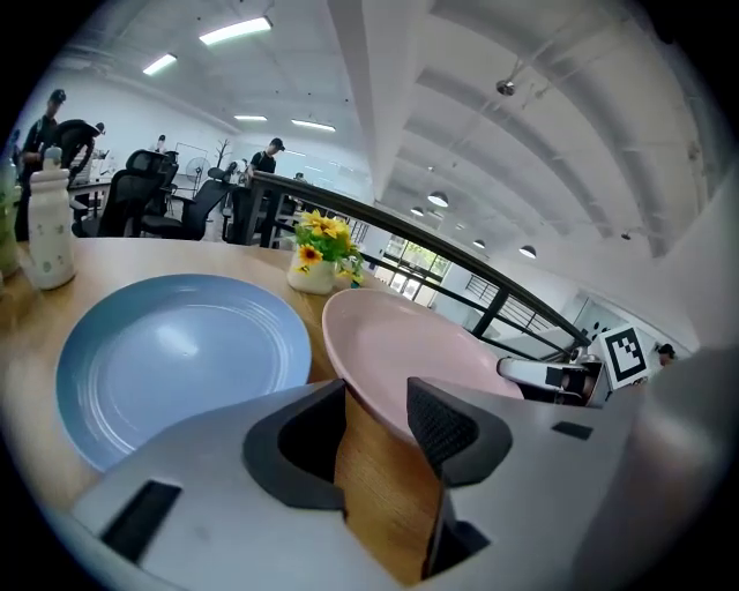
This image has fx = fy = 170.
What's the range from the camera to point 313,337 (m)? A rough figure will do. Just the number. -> 0.25
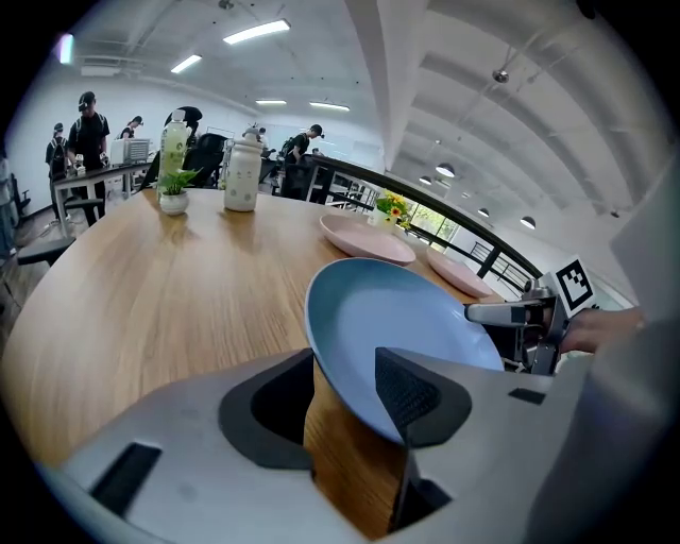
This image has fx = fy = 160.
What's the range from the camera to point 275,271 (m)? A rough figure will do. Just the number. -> 0.20
